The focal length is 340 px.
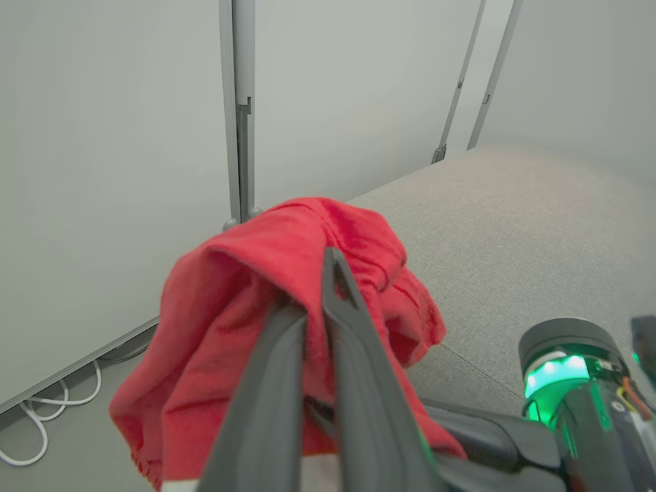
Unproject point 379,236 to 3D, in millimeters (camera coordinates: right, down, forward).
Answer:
(16, -3, 107)

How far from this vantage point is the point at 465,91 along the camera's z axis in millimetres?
1395

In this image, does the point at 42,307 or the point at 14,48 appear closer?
the point at 14,48

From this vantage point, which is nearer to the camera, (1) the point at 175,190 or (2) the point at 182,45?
(2) the point at 182,45

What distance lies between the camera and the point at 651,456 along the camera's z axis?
3.83 inches

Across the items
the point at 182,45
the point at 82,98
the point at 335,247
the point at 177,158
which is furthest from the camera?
the point at 177,158

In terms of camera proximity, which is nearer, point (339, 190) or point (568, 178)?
point (568, 178)

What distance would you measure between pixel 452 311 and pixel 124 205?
0.547 meters

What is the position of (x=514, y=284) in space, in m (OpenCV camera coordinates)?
(0.255, 0.053, 0.456)

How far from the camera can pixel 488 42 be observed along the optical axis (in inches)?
49.35

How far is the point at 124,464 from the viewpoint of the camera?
21.69 inches

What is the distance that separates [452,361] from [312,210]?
1.166 ft

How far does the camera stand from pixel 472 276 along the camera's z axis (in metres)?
0.467

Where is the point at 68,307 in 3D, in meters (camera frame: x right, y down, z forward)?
(-0.448, 0.108, 0.560)

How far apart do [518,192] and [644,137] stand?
2.298 feet

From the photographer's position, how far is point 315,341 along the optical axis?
75mm

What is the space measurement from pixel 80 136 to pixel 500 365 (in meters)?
0.632

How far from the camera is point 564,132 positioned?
3.847 ft

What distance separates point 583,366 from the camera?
0.134 metres

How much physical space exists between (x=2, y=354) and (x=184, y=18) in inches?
23.95

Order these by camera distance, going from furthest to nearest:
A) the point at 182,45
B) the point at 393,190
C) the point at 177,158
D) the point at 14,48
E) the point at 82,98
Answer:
the point at 393,190 > the point at 177,158 > the point at 182,45 > the point at 82,98 > the point at 14,48

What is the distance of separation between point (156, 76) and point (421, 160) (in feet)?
3.803

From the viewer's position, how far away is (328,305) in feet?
0.250
